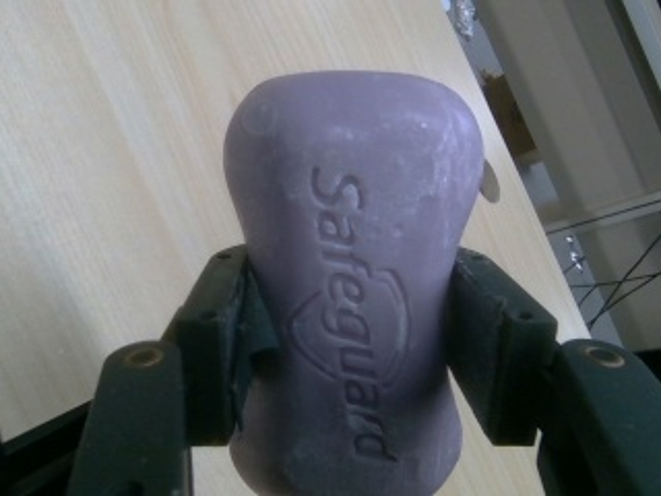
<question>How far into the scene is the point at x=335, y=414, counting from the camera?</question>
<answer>3.1 in</answer>
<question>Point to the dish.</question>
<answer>No dish in view, so I can't say.</answer>
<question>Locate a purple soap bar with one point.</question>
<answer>x=354, y=280</answer>
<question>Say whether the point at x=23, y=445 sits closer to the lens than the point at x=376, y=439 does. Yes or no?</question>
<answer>yes</answer>
